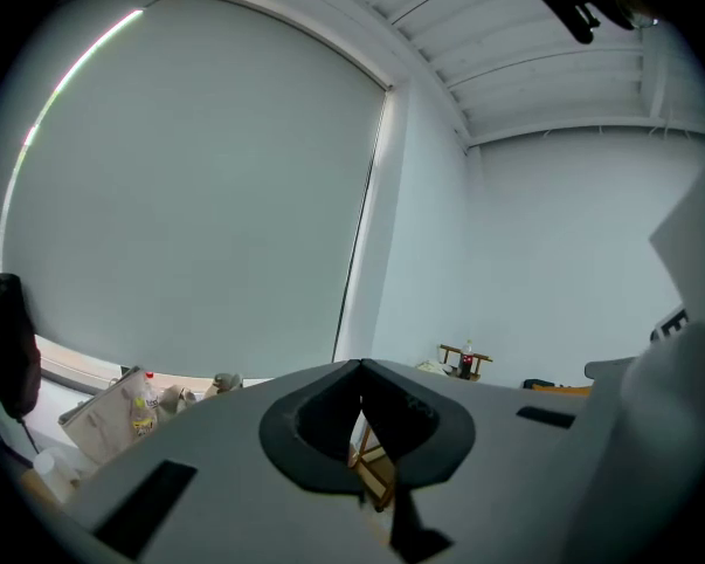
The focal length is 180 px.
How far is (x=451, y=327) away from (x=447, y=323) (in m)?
0.138

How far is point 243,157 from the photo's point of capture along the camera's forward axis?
0.525 m

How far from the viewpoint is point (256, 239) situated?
0.607 m

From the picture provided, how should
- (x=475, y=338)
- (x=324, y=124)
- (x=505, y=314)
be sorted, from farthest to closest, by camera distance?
(x=475, y=338)
(x=505, y=314)
(x=324, y=124)

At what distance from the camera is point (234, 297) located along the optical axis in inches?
22.78

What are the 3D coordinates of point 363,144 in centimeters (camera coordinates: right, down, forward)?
(5.5, -78.8, 85.4)

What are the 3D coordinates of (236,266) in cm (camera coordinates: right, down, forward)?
(-41.7, -5.5, 57.4)

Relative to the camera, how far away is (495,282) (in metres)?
1.196

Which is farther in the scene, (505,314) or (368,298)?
(505,314)

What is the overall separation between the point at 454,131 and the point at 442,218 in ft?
3.665

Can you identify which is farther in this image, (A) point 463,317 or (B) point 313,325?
(A) point 463,317

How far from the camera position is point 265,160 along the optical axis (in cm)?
57.8

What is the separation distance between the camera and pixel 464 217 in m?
1.327

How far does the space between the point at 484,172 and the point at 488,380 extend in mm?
1902

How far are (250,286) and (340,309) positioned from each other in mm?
435

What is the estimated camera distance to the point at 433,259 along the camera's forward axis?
0.977m

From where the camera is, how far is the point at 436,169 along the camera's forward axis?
97.2 centimetres

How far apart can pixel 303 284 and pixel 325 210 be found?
353 mm

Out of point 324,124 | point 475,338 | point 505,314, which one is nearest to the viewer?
point 324,124

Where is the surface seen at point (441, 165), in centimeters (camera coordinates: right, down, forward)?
(62.1, -81.8, 101.9)

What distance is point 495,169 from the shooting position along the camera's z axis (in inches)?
49.23

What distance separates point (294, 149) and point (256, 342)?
0.822 m

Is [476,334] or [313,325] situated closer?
[313,325]
